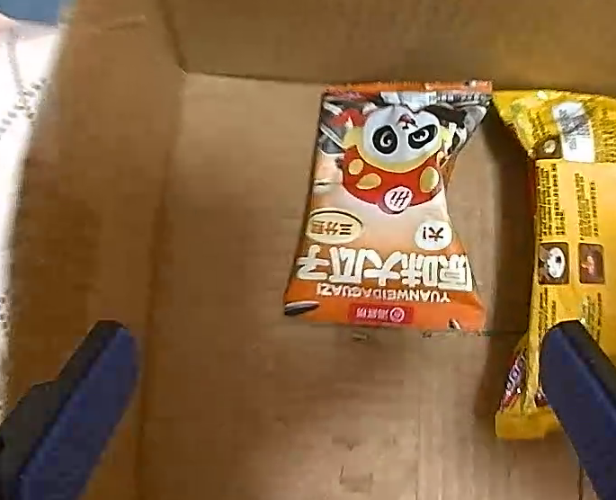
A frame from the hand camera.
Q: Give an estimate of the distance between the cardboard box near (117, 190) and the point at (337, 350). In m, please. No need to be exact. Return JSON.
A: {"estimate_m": 0.10}
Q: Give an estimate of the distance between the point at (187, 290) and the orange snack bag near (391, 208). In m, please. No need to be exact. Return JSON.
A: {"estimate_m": 0.09}
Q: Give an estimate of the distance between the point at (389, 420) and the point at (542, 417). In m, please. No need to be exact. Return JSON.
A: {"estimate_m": 0.06}
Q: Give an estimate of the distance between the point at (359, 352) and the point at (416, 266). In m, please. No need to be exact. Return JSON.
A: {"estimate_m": 0.04}
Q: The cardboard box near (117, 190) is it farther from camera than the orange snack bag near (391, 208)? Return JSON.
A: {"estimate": false}
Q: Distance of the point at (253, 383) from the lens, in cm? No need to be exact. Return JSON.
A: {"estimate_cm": 21}
